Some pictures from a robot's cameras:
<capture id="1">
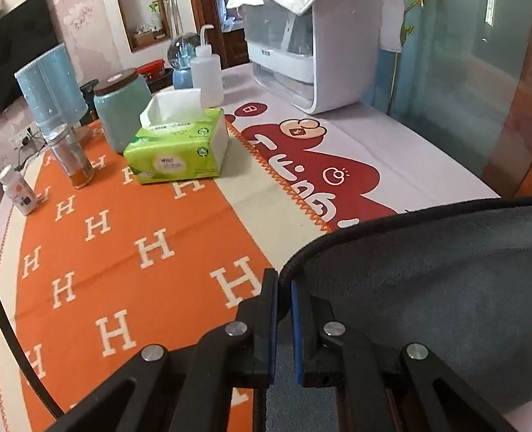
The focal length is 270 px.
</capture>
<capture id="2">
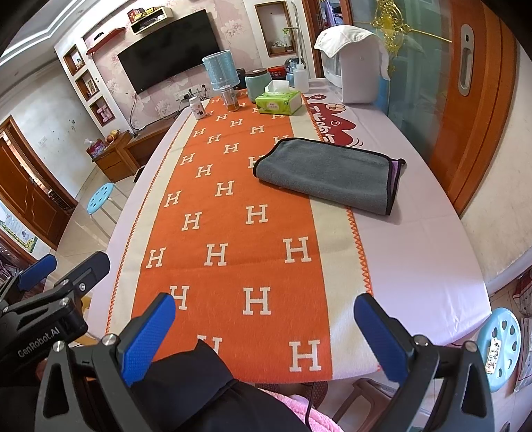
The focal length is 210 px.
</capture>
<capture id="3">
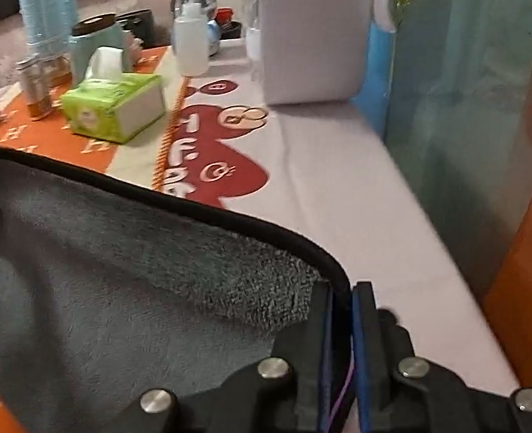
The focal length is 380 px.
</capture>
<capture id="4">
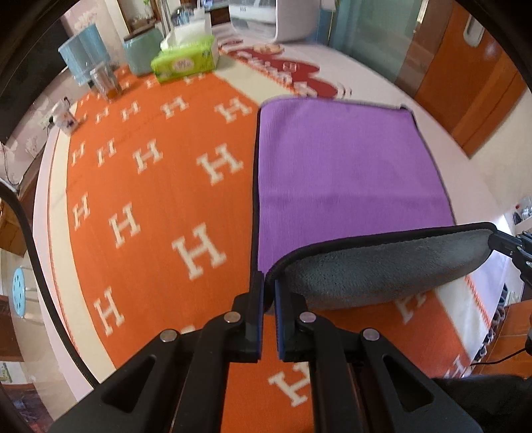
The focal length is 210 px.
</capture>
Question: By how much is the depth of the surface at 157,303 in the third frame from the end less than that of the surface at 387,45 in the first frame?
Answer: 269 millimetres

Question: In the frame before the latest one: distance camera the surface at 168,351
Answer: 170 millimetres

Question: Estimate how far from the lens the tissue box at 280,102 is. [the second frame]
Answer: 638 millimetres

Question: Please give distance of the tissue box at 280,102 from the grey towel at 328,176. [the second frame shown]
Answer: 371 millimetres

